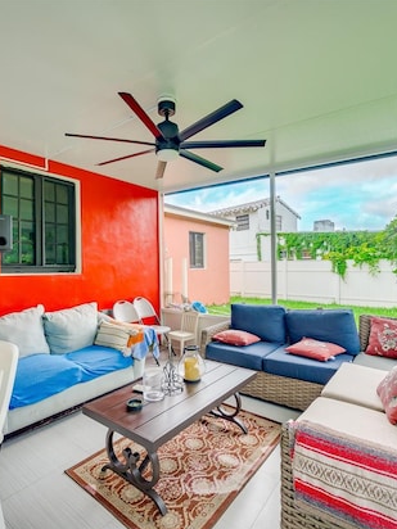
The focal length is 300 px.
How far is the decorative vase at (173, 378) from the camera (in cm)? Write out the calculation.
Edges: (172, 357), (173, 395)
Physical span: about 28.3 cm
Apparent span = sqrt((173 - 172)^2 + (395 - 357)^2) = 38 px
Distance = focal length * physical span / apparent span = 300 * 28.3 / 38 = 223.4 cm
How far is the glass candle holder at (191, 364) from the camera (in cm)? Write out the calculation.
Edges: (191, 344), (191, 383)
Physical span: about 29.6 cm
Apparent span = 383 - 344 = 39 px
Distance = focal length * physical span / apparent span = 300 * 29.6 / 39 = 227.7 cm
